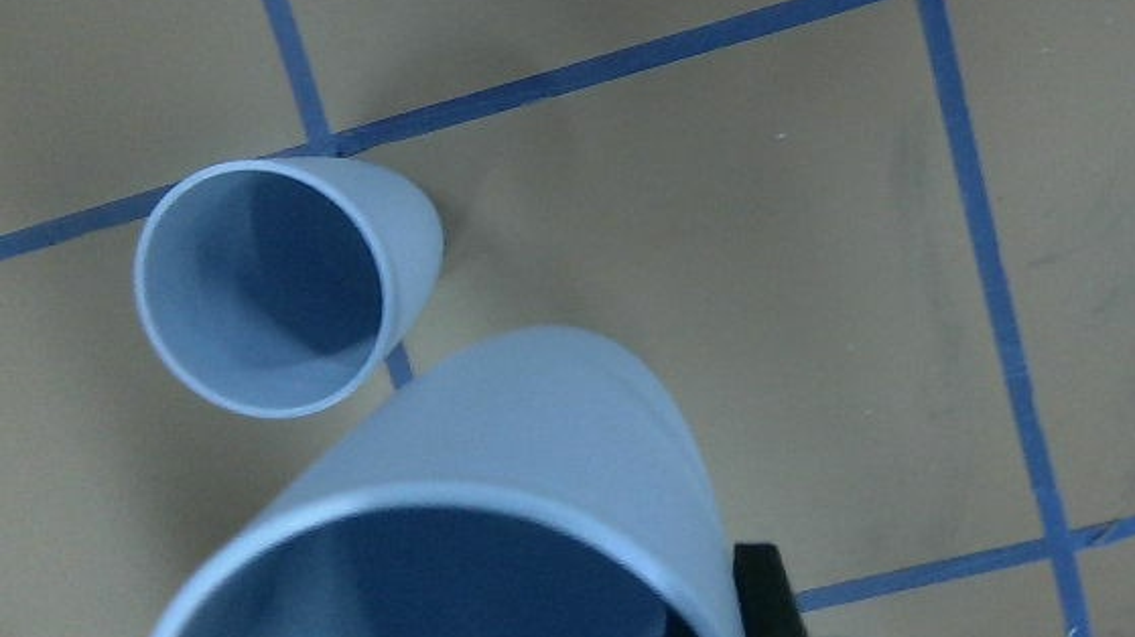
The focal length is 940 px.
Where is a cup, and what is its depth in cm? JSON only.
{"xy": [287, 272], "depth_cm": 36.9}
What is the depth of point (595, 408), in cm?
19.3
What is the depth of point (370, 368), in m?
0.29
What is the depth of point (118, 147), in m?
0.38
